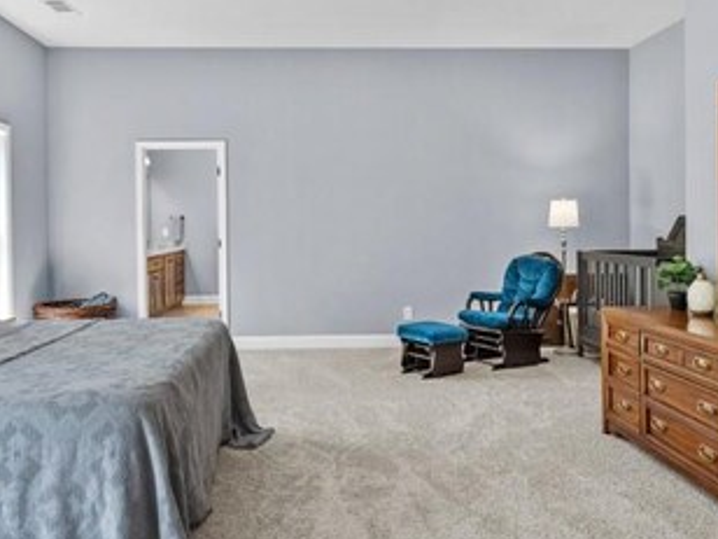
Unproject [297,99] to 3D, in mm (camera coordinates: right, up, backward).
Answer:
(-614, 1687, -6850)

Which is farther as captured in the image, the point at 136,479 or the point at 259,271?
the point at 259,271

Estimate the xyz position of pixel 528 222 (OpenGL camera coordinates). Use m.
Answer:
(1.68, 0.48, -7.11)

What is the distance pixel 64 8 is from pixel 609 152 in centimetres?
524

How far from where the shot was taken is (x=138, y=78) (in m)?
6.74

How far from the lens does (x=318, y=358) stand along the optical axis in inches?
252

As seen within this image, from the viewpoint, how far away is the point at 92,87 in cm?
673

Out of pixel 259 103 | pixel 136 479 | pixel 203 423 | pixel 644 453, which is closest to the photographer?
pixel 136 479

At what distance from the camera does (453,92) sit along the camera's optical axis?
275 inches

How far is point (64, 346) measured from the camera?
3.27 meters

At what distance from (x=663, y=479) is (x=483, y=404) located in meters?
1.45

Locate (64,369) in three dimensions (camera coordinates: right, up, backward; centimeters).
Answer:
(-115, -38, -273)

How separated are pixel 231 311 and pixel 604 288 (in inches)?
136

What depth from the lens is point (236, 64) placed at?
6.80 metres

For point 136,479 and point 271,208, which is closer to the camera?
point 136,479

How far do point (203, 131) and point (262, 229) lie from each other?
112 centimetres

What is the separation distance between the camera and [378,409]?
15.3 feet

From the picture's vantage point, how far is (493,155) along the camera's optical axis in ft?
23.2

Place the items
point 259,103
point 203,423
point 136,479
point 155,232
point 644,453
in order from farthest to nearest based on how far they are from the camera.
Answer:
point 155,232, point 259,103, point 644,453, point 203,423, point 136,479

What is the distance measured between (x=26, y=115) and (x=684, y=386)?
567cm

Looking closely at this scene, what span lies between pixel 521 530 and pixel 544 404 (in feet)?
6.54

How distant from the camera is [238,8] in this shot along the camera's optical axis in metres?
5.47

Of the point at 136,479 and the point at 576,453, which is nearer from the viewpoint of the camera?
the point at 136,479
